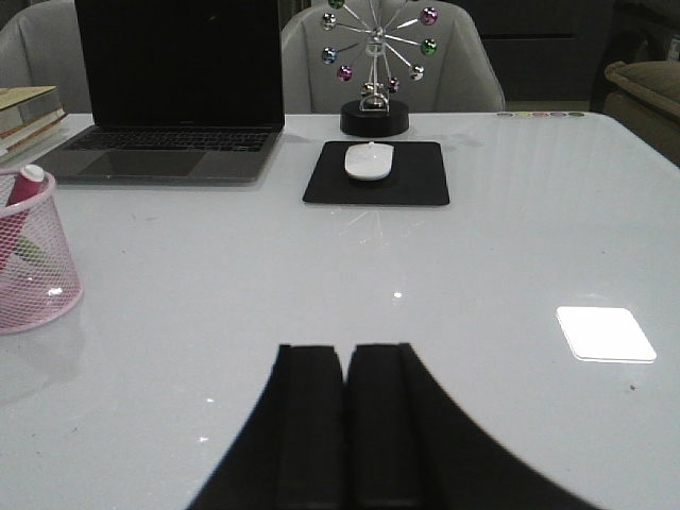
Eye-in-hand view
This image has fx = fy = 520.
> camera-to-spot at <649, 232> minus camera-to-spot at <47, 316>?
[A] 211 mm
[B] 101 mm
B
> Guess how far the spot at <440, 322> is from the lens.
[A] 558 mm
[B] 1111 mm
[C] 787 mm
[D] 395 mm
D
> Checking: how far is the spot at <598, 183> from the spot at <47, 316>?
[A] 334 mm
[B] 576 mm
B
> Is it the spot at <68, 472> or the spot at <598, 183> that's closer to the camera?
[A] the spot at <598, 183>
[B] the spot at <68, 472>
B
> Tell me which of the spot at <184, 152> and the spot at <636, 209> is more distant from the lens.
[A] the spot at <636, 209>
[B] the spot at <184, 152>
B
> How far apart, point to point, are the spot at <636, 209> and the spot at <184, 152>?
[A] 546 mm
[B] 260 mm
A
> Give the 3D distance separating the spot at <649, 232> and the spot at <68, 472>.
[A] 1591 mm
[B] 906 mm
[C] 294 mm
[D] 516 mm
D
